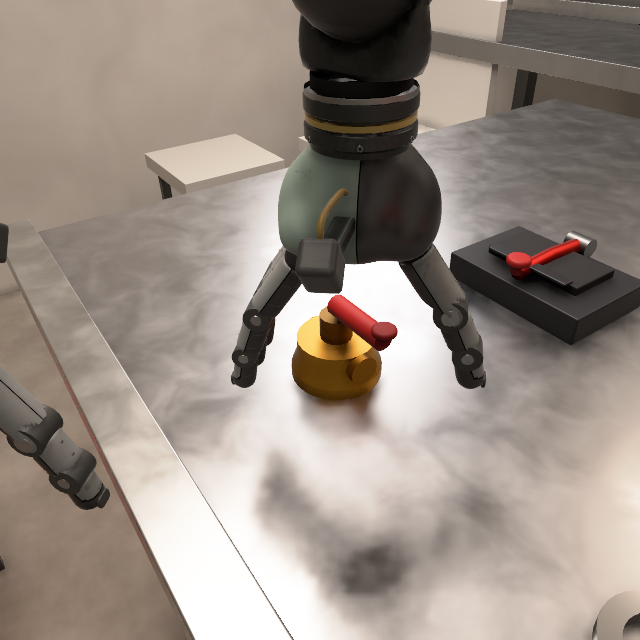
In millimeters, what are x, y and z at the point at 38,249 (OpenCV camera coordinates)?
(-329, -83, 678)

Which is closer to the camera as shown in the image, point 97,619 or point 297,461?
point 297,461

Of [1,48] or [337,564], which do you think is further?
[1,48]

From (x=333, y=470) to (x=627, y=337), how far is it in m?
0.320

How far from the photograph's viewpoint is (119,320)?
0.589 m

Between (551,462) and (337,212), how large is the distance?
26.1 centimetres

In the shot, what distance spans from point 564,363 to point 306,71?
2.340 meters

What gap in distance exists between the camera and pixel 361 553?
36.8cm

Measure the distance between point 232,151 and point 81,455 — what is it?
182.8 cm

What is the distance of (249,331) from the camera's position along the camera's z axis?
1.173 ft

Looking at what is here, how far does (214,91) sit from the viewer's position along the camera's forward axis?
2354 mm

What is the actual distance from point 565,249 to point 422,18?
40.8cm

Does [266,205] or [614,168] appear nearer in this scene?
[266,205]

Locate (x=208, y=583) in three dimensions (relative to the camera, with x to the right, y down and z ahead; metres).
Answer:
(-0.064, 0.151, 0.333)

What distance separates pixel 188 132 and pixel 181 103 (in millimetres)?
117

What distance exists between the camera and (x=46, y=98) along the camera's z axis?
2.026m

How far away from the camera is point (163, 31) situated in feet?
7.019

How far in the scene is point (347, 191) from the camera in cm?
28.7

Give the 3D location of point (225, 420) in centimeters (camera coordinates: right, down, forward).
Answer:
(-7.6, 8.1, 46.8)

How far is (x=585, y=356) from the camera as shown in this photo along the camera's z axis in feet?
1.720

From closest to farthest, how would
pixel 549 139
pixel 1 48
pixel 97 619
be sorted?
1. pixel 549 139
2. pixel 97 619
3. pixel 1 48

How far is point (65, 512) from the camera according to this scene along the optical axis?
1.416 meters

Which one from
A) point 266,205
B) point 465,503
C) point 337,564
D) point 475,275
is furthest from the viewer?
point 266,205
